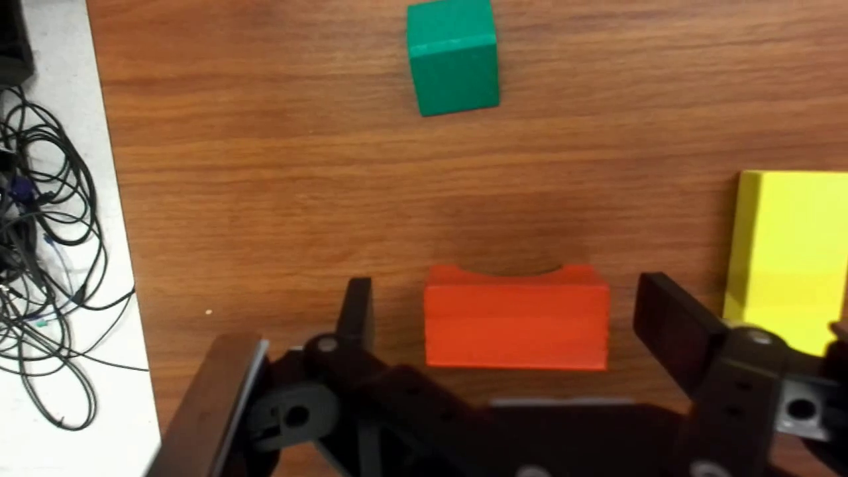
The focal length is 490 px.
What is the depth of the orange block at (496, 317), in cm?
16.3
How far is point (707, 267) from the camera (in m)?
0.183
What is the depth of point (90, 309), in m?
1.074
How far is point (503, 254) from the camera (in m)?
0.192
